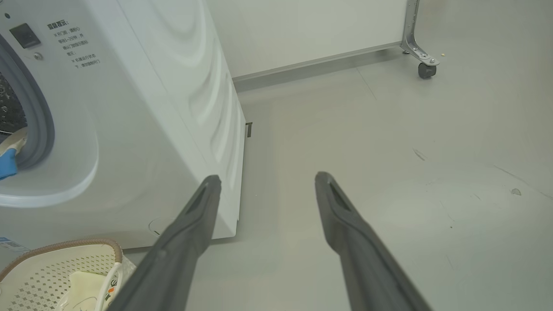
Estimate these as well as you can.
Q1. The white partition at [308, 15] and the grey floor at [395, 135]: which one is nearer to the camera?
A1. The grey floor.

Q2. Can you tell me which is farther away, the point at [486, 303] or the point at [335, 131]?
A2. The point at [335, 131].

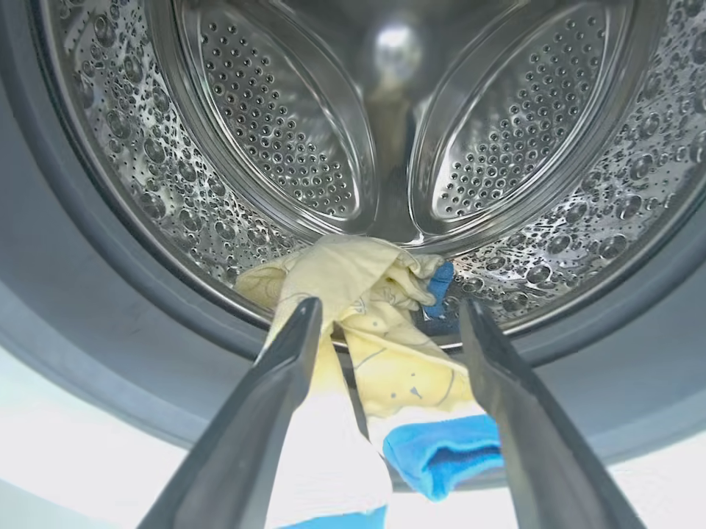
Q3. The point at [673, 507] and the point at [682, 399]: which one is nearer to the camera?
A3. The point at [682, 399].

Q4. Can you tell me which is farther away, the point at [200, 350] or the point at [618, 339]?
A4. The point at [200, 350].

